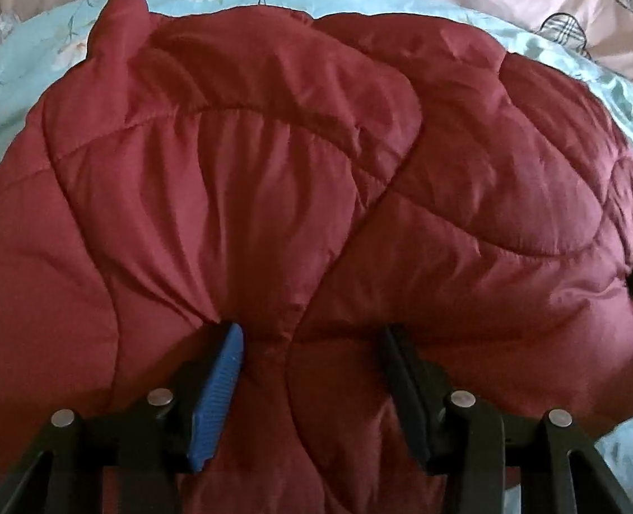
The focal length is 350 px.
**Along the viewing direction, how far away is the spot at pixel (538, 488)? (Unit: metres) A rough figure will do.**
0.05 m

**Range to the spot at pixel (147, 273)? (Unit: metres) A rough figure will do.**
0.11 m

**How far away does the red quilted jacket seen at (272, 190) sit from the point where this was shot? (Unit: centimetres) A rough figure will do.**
12 cm

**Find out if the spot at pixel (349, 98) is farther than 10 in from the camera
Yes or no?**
no

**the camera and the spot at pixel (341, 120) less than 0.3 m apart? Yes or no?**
yes

